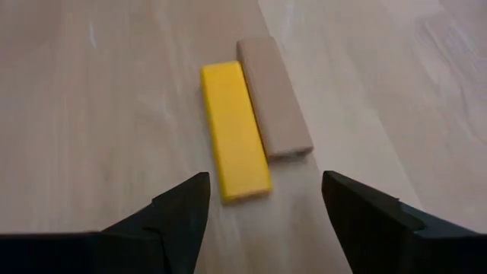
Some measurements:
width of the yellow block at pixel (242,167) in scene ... 2.3 cm
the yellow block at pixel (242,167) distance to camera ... 11.6 cm
